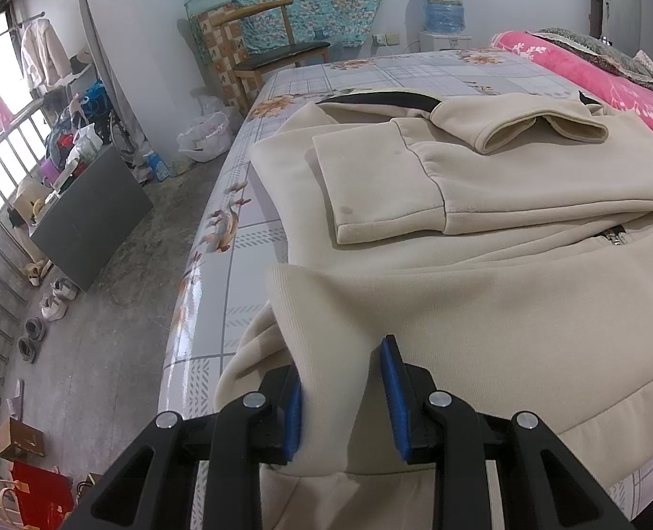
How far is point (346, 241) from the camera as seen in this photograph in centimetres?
15.7

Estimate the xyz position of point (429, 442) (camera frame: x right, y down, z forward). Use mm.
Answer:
(25, 44, 59)

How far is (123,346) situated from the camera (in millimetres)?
783

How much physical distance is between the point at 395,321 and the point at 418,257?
0.134ft

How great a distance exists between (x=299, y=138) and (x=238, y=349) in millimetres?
180

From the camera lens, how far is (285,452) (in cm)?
6.2

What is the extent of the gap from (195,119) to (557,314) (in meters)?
1.791

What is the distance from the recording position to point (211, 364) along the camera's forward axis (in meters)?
0.144

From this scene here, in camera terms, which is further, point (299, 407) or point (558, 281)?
point (558, 281)

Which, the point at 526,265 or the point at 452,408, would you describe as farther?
the point at 526,265

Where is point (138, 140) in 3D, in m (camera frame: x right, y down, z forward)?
(-1.132, -0.749, 1.371)

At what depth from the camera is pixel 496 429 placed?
62 mm

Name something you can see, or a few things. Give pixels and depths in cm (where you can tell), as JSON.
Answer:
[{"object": "dark board", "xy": [88, 228]}, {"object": "wooden chair", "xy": [274, 52], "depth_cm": 116.1}, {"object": "bed sheet", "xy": [231, 256], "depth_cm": 19.0}, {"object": "large beige sweatshirt", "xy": [488, 304], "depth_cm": 11.7}]

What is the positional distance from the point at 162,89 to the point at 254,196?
1.540 metres

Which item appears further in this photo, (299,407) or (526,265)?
(526,265)

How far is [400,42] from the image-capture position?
1.471 meters

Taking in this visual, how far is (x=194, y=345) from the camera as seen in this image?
15.4 centimetres

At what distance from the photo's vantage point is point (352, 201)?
16.6cm
